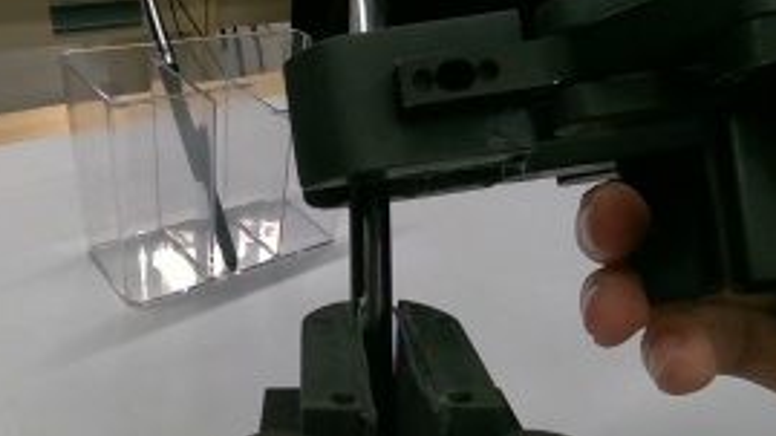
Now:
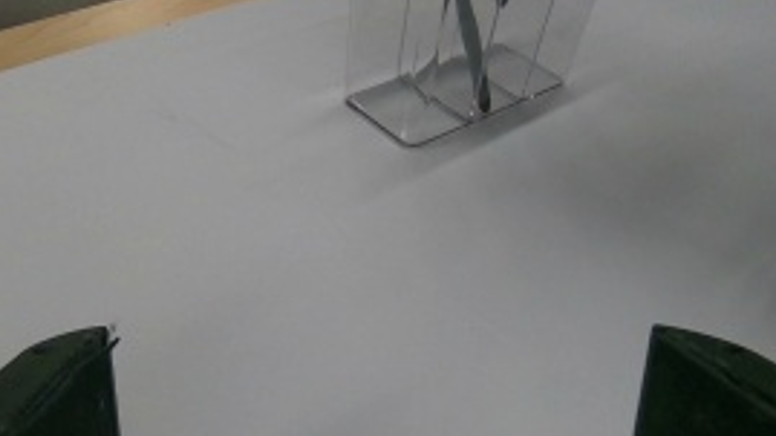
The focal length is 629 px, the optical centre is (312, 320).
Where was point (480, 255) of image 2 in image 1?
[162, 435]
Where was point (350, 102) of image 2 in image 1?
[92, 252]
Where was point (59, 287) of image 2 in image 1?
out of view
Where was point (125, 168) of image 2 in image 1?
out of view
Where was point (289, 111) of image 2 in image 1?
[24, 257]
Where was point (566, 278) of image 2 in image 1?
out of view
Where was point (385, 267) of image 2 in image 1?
out of view
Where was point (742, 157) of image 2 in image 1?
[495, 327]
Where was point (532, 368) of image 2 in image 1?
out of view
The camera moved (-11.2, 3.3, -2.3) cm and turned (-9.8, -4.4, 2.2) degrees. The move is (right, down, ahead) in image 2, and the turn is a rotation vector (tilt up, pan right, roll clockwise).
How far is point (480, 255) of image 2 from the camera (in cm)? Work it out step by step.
Match in image 1: (162, 435)
Lens distortion: small
With the camera's turn undone = (162, 435) rotated by (9.8, 4.4, -2.2) degrees = (217, 330)
Shift in x = 217 - 480 = -263 px
Pixels from centre = 217 - 312 = -95 px
Depth = (focal length * move right - pixels from centre * move ahead) / shift = (629 * (-11.2) - (-95) * (-2.3)) / (-263) = (-7044.8 - 218.5) / (-263) = -7263.3 / (-263) = 27.6 cm
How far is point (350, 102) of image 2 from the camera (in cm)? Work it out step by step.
Match in image 1: (92, 252)
Lens distortion: small
With the camera's turn undone = (92, 252) rotated by (9.8, 4.4, -2.2) degrees = (134, 151)
Shift in x = 134 - 350 = -216 px
Pixels from centre = 134 - 312 = -178 px
Depth = (focal length * move right - pixels from centre * move ahead) / shift = (629 * (-11.2) - (-178) * (-2.3)) / (-216) = (-7044.8 - 409.4) / (-216) = -7454.2 / (-216) = 34.5 cm
